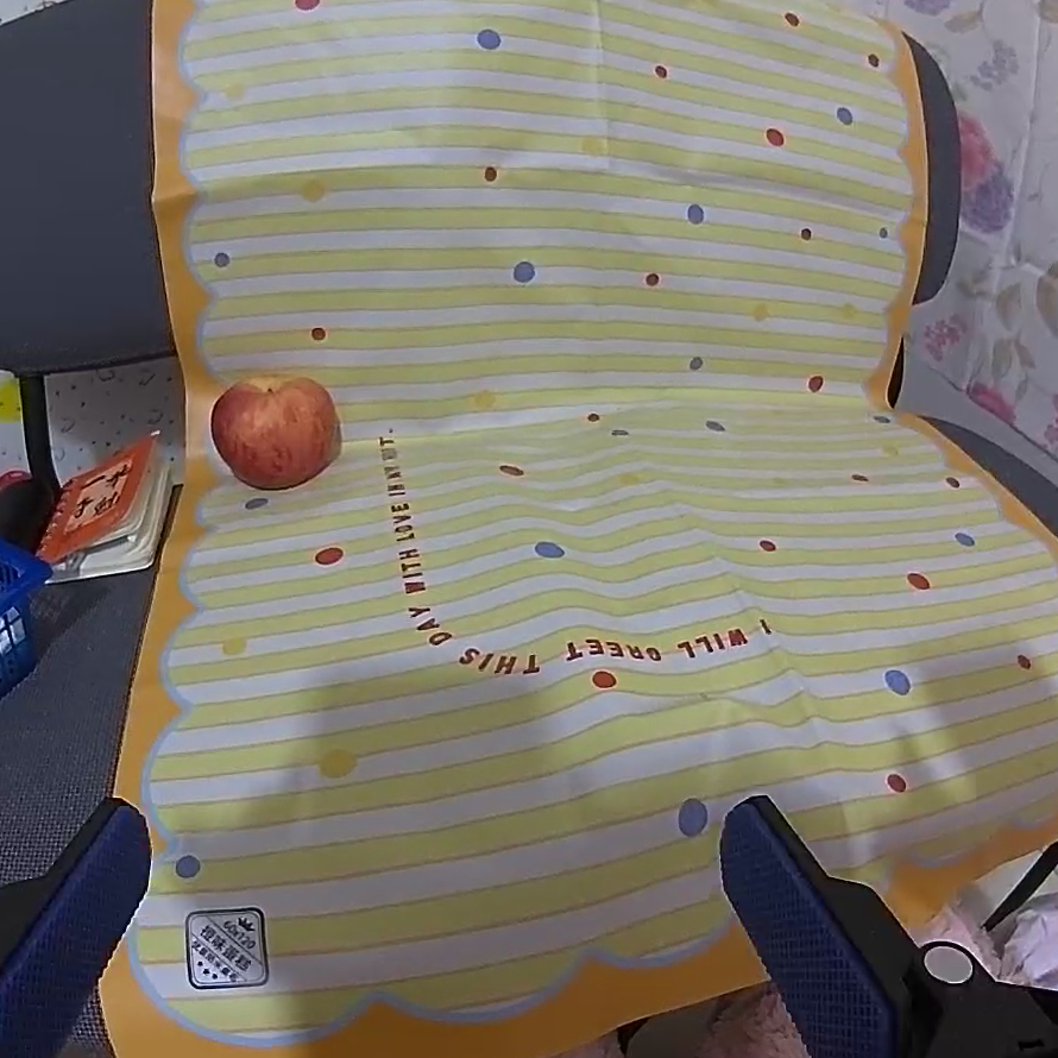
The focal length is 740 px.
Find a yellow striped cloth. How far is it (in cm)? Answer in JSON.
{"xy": [625, 565], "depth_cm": 36.4}
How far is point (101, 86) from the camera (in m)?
0.347
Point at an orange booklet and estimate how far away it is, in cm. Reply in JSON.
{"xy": [98, 507], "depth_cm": 40.9}
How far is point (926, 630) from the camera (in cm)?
32.2
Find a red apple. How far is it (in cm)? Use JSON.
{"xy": [276, 426], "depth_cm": 41.7}
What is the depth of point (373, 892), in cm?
24.2
